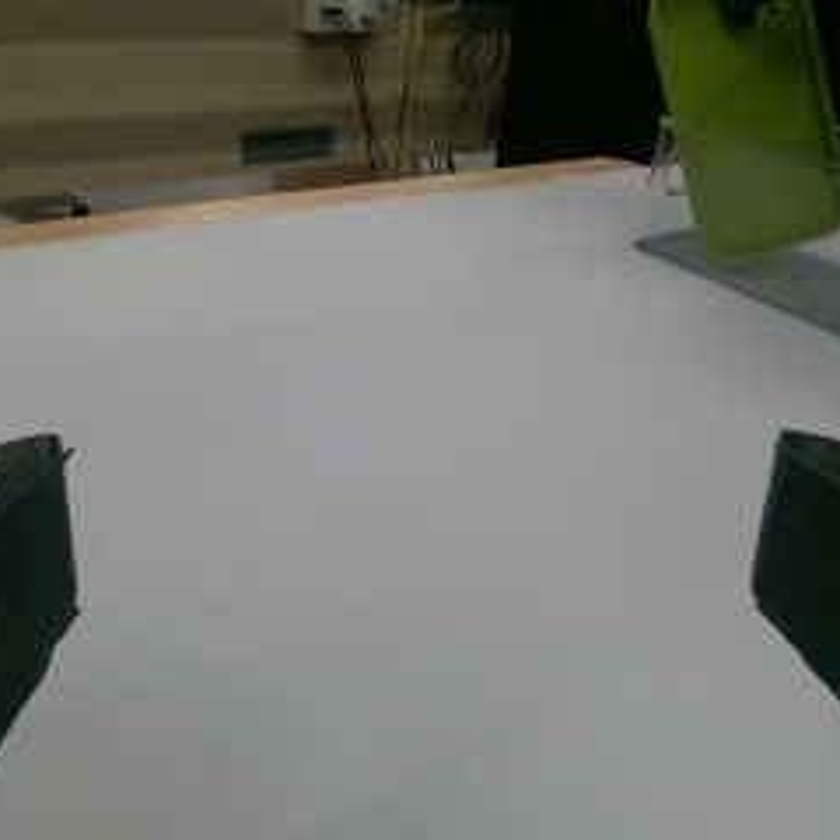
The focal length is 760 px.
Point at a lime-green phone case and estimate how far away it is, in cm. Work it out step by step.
Location: (743, 78)
Edge pixels: (675, 133), (826, 101)
Apparent size = sqrt((826 - 675)^2 + (133 - 101)^2) = 154 px
Real size: about 8.1 cm
Distance from the camera = focal length * real size / apparent size = 760 * 8.1 / 154 = 40.0 cm
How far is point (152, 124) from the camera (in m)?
1.43
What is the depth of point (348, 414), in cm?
28.2
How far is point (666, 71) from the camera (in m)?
0.42
